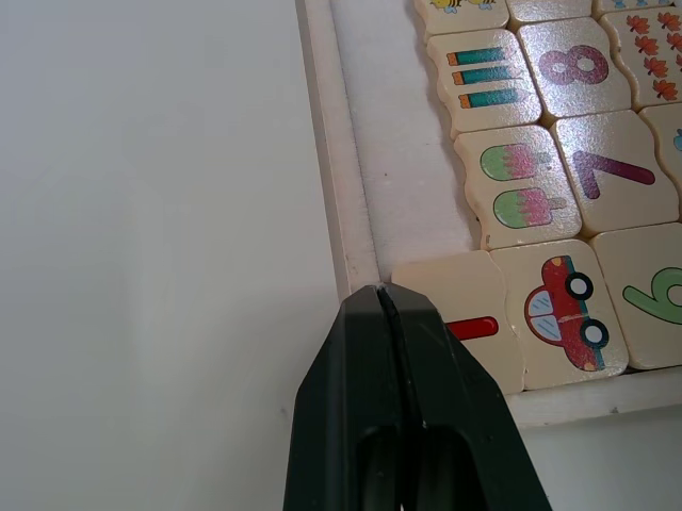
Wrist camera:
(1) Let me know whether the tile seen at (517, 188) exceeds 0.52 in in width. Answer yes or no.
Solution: yes
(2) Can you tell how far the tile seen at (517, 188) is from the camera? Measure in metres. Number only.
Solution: 0.116
